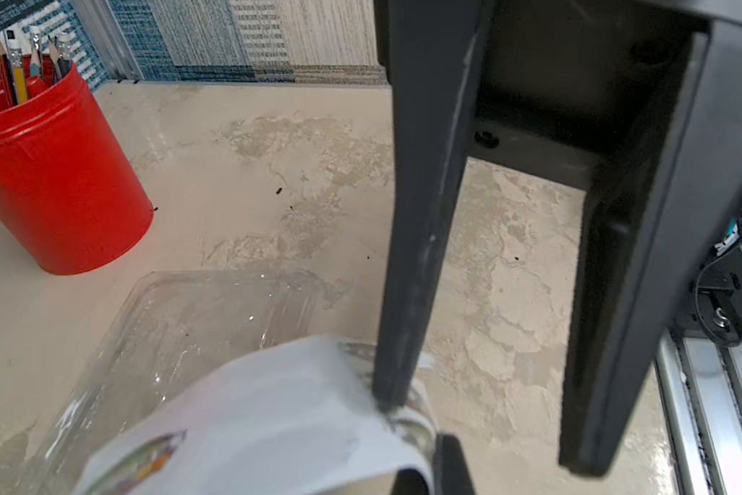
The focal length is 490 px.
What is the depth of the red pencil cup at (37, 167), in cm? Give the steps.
Real span ≈ 15.0 cm
Edges: (5, 108), (91, 269)
Span in the image = √((91 - 5)² + (269 - 108)²) = 183 px
Depth = focal length × real span / span in the image = 490 × 15.0 / 183 = 40.2 cm
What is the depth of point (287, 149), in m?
0.568
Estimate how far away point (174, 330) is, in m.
0.395
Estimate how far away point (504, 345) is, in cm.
36.3
